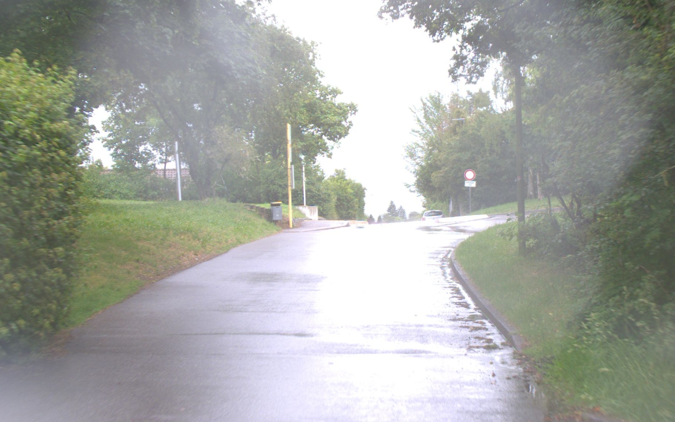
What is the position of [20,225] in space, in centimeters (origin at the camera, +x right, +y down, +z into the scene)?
(-256, 11, 1034)

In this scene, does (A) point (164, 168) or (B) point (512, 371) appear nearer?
(B) point (512, 371)

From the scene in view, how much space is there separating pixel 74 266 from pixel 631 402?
5.84 m

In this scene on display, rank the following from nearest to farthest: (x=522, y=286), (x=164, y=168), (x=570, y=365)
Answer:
(x=570, y=365) → (x=522, y=286) → (x=164, y=168)

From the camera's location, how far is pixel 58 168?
39.7ft

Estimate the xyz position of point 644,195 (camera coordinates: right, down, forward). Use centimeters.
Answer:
(234, -12, 976)

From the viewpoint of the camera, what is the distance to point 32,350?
459 inches

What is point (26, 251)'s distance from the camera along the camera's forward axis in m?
10.4

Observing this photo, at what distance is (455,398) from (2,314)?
12.0 feet

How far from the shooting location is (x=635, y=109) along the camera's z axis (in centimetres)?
909

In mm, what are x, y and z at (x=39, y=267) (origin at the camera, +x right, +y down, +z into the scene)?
(-2525, 479, 10890)

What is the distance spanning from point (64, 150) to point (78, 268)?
141cm

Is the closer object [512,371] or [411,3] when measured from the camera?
[512,371]

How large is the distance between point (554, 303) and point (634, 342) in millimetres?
6286

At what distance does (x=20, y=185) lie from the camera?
11.0 metres

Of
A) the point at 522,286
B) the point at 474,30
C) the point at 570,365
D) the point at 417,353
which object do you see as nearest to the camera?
the point at 570,365

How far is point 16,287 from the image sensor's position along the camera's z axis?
374 inches

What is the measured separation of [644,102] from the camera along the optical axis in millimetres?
9510

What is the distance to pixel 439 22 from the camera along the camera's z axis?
19.0 metres

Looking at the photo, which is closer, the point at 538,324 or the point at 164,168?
the point at 538,324

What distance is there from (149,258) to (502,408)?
14.8m

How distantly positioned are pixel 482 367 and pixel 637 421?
3.60m

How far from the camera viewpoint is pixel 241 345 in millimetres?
12401
